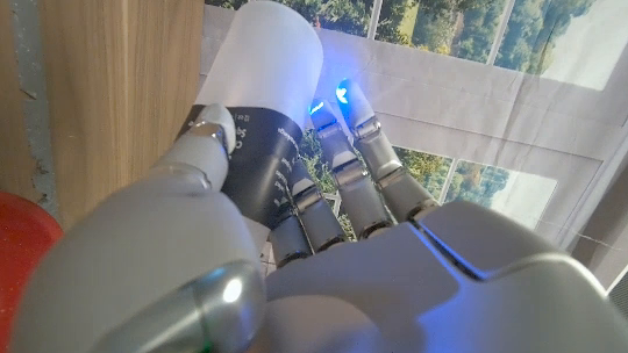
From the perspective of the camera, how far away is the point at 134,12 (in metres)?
0.303

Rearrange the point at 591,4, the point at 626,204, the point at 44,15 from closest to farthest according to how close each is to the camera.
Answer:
1. the point at 44,15
2. the point at 591,4
3. the point at 626,204

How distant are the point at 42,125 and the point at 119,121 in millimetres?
82

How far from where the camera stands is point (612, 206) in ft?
1.473

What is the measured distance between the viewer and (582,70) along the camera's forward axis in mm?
398

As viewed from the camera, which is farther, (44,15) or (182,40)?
(182,40)

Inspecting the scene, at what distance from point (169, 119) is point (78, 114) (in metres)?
0.147

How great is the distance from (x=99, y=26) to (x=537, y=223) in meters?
0.710

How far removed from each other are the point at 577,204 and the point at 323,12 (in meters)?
0.562

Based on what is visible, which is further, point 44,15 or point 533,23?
point 533,23

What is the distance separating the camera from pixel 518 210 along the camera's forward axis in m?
0.477

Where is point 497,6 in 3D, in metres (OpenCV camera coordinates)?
(0.280, -0.238, 0.388)

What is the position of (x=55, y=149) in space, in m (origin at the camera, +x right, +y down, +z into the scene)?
(-0.229, -0.022, 0.247)

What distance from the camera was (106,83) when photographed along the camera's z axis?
28.6cm

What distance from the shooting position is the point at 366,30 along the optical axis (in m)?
0.418

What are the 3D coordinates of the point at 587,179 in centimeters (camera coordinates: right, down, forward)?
(50.0, 0.5, 44.5)

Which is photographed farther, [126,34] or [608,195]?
[608,195]

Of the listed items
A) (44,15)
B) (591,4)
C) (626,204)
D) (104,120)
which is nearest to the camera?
(44,15)

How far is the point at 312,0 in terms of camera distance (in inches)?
16.37

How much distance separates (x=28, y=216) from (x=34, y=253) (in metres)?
0.031

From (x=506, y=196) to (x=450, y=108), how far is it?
0.197 meters

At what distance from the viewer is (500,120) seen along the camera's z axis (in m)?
0.433

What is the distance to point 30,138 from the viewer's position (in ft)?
0.741
